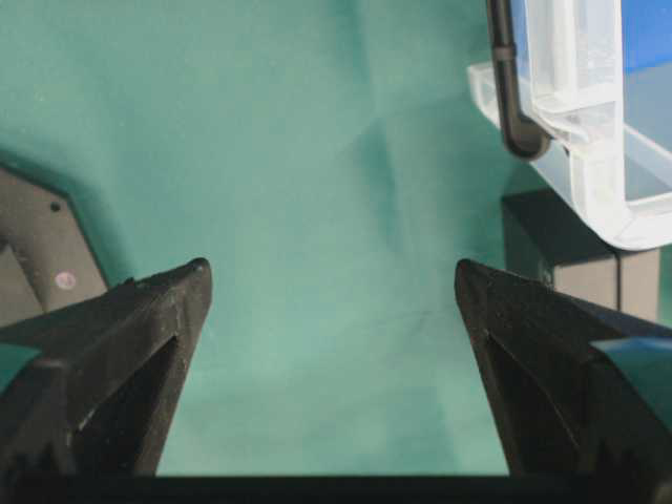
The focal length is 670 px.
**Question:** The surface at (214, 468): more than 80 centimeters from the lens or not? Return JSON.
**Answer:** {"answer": false}

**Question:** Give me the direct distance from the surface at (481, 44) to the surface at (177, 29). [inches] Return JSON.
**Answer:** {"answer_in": 6.5}

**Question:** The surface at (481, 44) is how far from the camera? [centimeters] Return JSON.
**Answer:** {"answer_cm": 36.9}

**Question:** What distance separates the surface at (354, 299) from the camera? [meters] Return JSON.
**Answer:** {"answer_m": 0.435}

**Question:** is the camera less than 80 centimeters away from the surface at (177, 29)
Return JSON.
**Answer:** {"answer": true}

